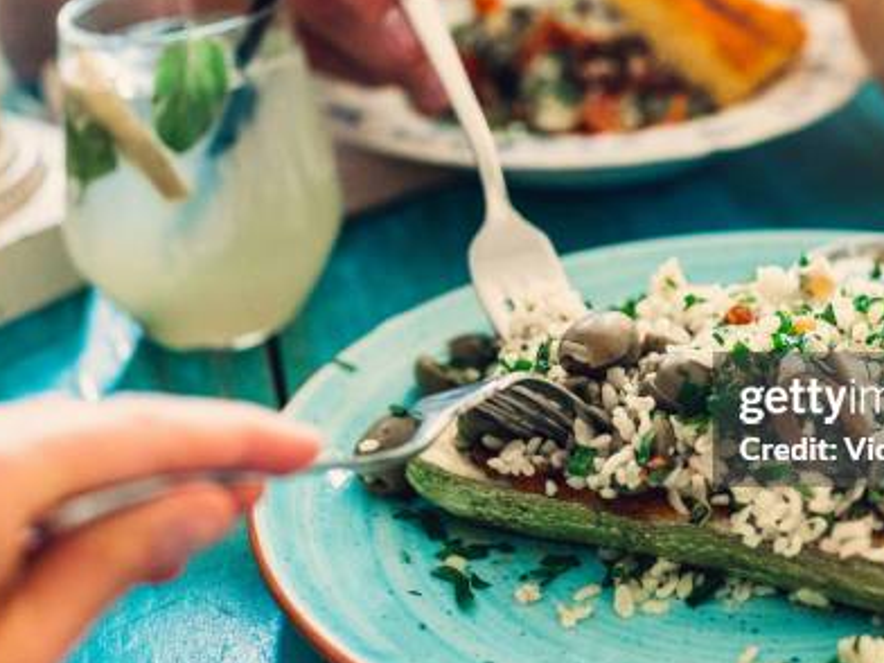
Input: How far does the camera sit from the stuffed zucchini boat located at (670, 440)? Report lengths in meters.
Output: 0.655 meters
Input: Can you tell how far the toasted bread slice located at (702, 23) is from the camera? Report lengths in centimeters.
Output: 93.1 centimeters
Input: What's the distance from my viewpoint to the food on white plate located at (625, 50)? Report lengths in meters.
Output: 0.954 meters
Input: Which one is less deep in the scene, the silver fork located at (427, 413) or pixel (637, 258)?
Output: the silver fork located at (427, 413)
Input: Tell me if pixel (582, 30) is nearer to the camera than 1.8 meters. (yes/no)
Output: yes
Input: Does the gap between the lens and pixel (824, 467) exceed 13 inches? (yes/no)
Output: yes
